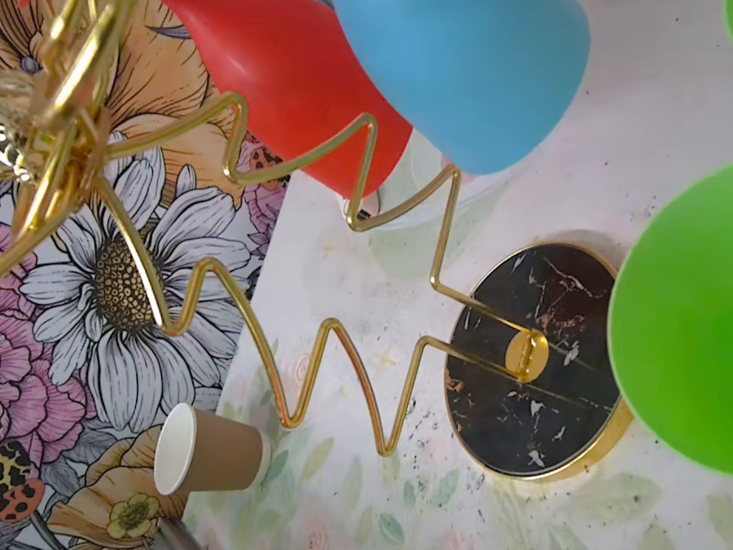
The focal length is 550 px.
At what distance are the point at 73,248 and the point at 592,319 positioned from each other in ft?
2.02

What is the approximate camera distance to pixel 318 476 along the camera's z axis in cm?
53.0

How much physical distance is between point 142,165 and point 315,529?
18.68 inches

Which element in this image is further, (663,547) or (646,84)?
(646,84)

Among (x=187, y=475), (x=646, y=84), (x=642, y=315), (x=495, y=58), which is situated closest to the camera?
(x=642, y=315)

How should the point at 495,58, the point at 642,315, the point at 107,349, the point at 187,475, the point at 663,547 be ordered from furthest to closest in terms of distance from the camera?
the point at 107,349
the point at 187,475
the point at 663,547
the point at 495,58
the point at 642,315

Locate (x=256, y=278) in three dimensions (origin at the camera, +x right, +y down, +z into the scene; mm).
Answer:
(-150, 12, 839)

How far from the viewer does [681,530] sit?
0.26m

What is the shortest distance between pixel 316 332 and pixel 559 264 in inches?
12.60

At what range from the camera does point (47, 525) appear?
0.71 metres

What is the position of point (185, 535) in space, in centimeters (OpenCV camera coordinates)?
(-23.4, 32.5, 73.3)

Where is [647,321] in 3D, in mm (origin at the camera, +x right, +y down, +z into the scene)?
(91, 14, 164)

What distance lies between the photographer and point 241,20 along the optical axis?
29.4cm

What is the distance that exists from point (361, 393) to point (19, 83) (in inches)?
14.65

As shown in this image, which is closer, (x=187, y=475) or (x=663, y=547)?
(x=663, y=547)

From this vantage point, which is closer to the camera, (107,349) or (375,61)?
(375,61)

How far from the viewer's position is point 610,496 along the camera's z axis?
0.29m

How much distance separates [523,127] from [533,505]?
0.23 metres

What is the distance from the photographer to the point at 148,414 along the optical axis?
76.7cm

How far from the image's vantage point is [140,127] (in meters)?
0.75

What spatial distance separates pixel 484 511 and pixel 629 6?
366mm

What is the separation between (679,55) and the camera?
1.194 ft

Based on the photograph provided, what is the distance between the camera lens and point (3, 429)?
68.7 centimetres
